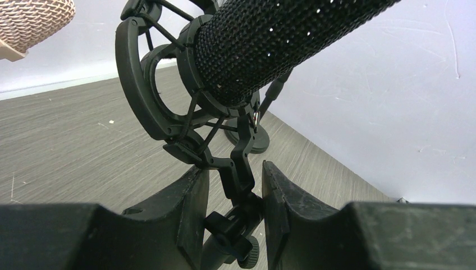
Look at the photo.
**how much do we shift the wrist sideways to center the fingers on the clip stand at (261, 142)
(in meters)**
right: 0.055 m

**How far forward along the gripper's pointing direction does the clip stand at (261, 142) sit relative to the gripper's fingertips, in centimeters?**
approx. 25.1 cm

